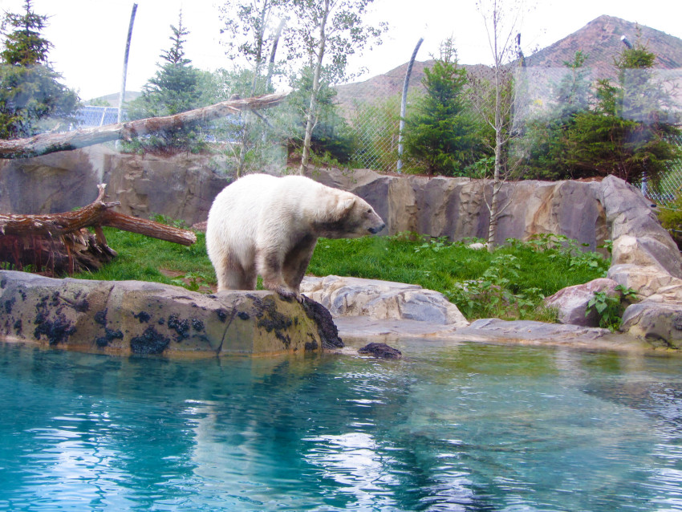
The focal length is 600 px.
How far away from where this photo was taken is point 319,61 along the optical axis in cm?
1084

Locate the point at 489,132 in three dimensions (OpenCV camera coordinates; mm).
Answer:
(3079, -2578, 12508)

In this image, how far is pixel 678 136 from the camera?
38.6 feet

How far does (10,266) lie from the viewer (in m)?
7.98

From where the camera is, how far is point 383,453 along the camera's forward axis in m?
2.71

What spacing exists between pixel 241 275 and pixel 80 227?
3.70m

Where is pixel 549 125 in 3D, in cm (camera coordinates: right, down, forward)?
(438, -274, 1265)

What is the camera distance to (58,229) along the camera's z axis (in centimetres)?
805

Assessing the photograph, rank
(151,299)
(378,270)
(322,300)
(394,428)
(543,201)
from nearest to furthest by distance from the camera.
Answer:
1. (394,428)
2. (151,299)
3. (322,300)
4. (378,270)
5. (543,201)

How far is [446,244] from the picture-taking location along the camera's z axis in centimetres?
1176

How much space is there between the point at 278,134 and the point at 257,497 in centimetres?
1008

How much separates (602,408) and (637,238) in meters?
6.02

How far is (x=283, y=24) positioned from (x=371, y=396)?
9.10 metres

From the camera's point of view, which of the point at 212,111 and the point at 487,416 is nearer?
the point at 487,416

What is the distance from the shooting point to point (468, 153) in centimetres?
1272

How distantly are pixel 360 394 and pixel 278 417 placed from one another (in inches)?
29.7

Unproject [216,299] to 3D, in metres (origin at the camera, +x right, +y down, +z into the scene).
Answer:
(-1.05, 0.37, 5.04)

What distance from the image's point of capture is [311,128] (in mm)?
11078

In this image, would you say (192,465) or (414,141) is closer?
(192,465)

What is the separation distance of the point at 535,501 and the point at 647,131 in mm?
11037

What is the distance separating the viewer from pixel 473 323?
7293 millimetres

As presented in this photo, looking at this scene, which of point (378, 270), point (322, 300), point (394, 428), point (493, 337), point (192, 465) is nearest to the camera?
point (192, 465)

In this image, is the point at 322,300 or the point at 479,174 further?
the point at 479,174
